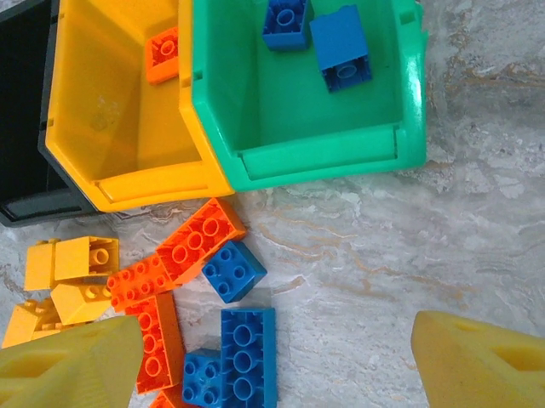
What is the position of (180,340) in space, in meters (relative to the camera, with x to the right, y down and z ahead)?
(-0.071, 0.103, 0.250)

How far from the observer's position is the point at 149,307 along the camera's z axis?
251mm

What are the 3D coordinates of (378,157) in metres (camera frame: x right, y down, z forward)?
(0.060, -0.027, 0.190)

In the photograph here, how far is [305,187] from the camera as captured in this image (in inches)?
9.45

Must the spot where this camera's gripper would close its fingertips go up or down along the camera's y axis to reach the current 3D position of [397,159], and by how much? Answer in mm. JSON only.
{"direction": "up", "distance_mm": 61}

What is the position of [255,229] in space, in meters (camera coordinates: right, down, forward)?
(-0.014, 0.019, 0.248)

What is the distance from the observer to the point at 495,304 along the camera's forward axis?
0.609 feet

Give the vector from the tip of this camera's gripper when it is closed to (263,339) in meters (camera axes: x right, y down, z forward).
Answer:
(-0.007, 0.050, 0.116)

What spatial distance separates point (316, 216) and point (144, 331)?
0.506 feet

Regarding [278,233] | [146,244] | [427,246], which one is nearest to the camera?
[427,246]

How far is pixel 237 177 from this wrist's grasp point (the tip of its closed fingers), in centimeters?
13.5

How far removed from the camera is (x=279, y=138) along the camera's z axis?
0.248 meters

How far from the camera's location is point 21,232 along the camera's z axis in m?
0.347

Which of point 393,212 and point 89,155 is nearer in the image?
point 393,212

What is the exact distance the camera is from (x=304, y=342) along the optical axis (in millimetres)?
221

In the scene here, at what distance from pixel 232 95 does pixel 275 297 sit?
141 millimetres

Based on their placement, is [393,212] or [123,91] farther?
[123,91]

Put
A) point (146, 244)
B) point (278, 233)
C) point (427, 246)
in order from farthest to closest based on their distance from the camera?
1. point (146, 244)
2. point (278, 233)
3. point (427, 246)

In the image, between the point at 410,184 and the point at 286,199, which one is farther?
the point at 286,199

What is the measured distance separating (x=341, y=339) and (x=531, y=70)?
0.665 feet

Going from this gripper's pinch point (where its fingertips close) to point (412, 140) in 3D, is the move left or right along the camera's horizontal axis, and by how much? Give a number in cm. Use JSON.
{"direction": "right", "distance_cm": 7.3}

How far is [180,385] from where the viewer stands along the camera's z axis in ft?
0.778

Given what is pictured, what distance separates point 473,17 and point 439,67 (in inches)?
1.52

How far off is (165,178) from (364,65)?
15.7 centimetres

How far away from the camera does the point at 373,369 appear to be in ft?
0.665

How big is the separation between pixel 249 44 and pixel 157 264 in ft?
0.605

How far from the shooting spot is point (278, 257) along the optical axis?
23.8 cm
